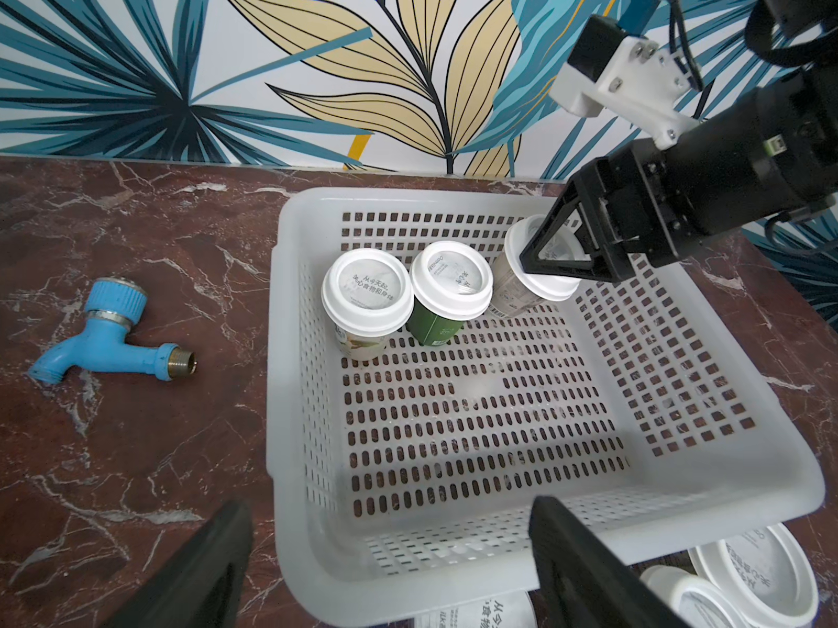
Prompt: Is the strip of image to the left of the basket at [605, 402] narrower than the strip to its right?
(A) no
(B) yes
Response: A

Prompt: If something struck the basket at [605, 402] on its right as seen in the photo, would the basket at [605, 402] move toward the edge or the middle of the frame?
(A) the edge
(B) the middle
Response: B

